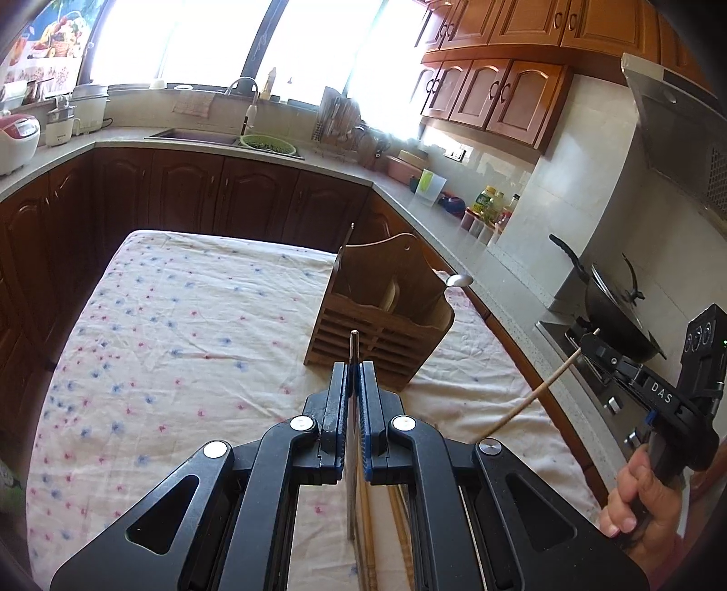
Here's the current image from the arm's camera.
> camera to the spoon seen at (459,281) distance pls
32.2 cm
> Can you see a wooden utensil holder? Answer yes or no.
Yes
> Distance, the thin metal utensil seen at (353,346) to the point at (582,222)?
92.5 cm
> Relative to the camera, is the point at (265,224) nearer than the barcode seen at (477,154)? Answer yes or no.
No barcode in this image
